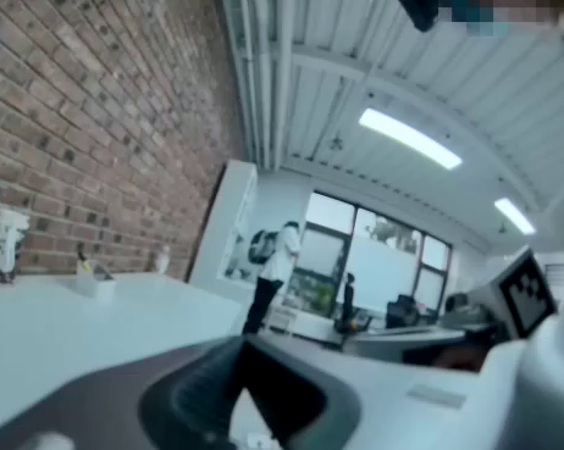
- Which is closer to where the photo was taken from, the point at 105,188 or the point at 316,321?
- The point at 105,188
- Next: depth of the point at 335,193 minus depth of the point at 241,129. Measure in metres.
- Around 1.3 m
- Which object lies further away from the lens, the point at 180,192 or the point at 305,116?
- The point at 305,116
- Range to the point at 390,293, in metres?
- Around 3.4 m
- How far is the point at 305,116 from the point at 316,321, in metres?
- Around 3.0 m
